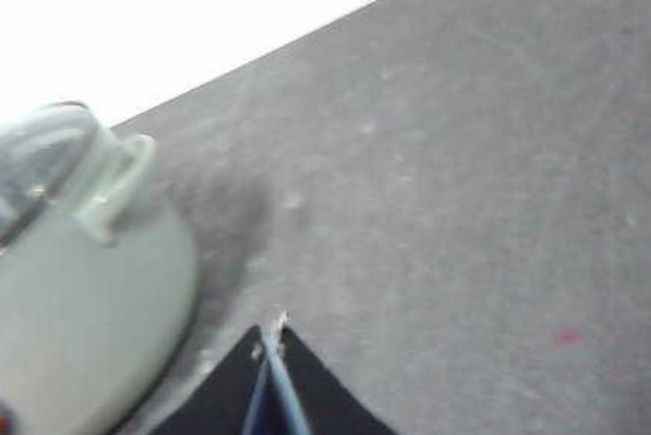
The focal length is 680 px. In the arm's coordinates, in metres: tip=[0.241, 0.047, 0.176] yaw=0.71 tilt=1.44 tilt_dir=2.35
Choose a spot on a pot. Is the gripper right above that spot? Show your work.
Pot: pixel (2, 318)
Where the gripper would land: below the image
Error right in the image ~ -0.168 m
Error up in the image ~ 0.159 m
Image right, in the arm's axes = (cos(yaw), sin(yaw)) = (cos(0.71), sin(0.71)) = (0.758, 0.652)
Image up, in the arm's axes = (-sin(yaw), cos(yaw)) = (-0.652, 0.758)
Move = error right * image right + error up * image up = -0.168 * (0.758, 0.652) + 0.159 * (-0.652, 0.758) = (-0.231, 0.011) m
Goal = tip + move = (0.241, 0.047) + (-0.231, 0.011) = (0.010, 0.058) m
Length of the move = sqrt((-0.231)**2 + 0.011**2) = 0.231 m
Lined up (within 0.02 m)? 0.231 >= 0.02, so no
